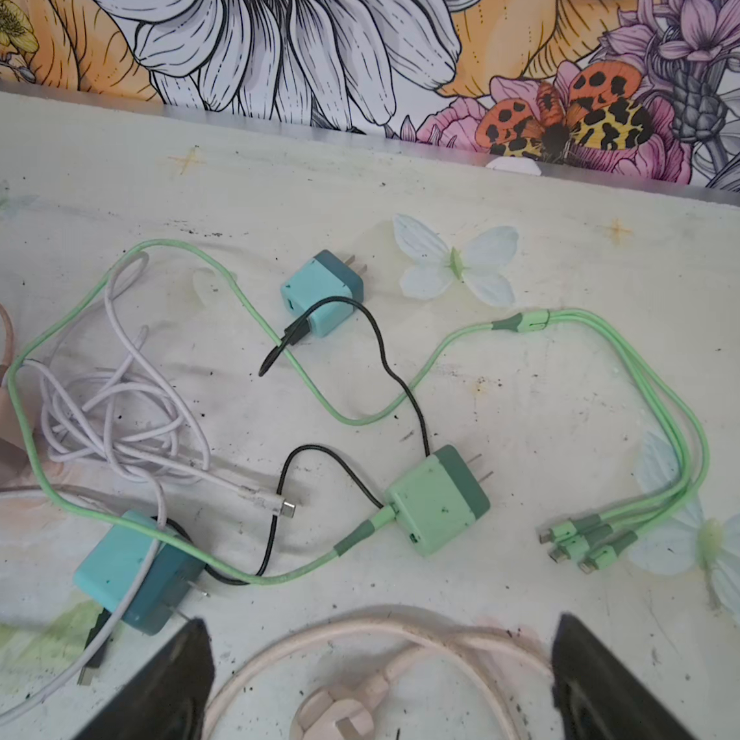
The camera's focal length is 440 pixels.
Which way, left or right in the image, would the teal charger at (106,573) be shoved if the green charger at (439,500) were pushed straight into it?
Left.
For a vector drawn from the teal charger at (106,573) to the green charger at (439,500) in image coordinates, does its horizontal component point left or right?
Right.
